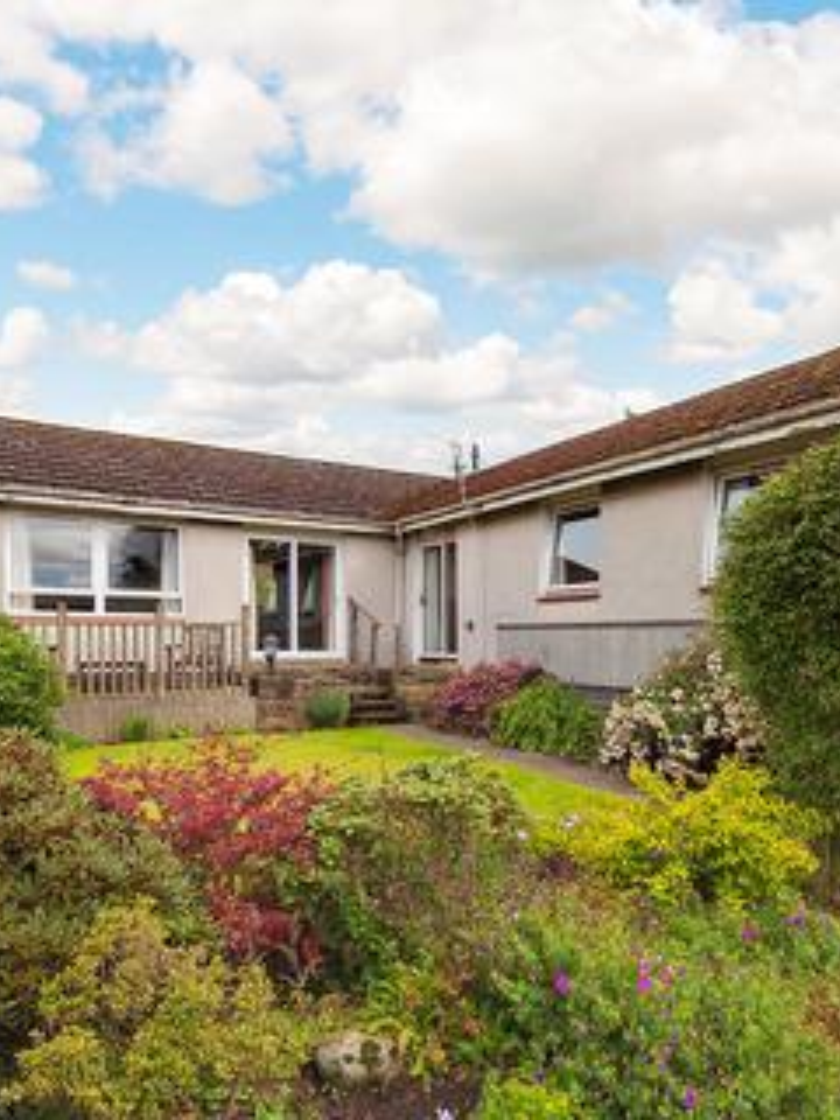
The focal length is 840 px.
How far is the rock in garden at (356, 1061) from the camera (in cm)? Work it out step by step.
Endpoints: (312, 1059), (397, 1060)
Actual span ≈ 30.7 cm
Span in the image = √((397 - 312)² + (1060 - 1059)²) = 85 px
Depth = focal length × actual span / span in the image = 840 × 30.7 / 85 = 303.4 cm
